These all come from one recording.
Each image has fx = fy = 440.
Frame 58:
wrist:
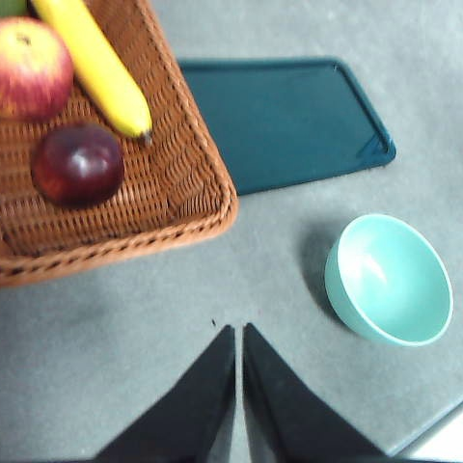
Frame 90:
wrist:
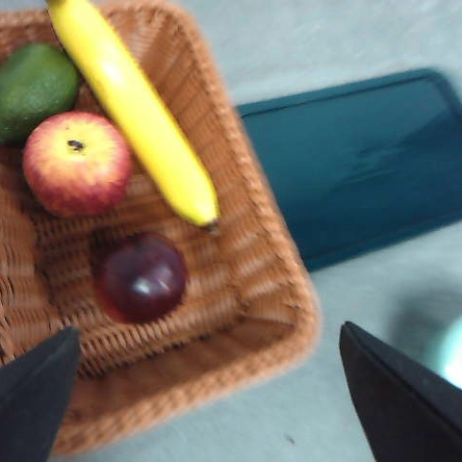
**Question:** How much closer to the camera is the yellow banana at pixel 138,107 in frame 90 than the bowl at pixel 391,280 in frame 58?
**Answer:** 131mm

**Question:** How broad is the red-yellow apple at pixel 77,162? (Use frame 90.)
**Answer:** around 68mm

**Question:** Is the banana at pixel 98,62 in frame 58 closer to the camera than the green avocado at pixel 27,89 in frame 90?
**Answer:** no

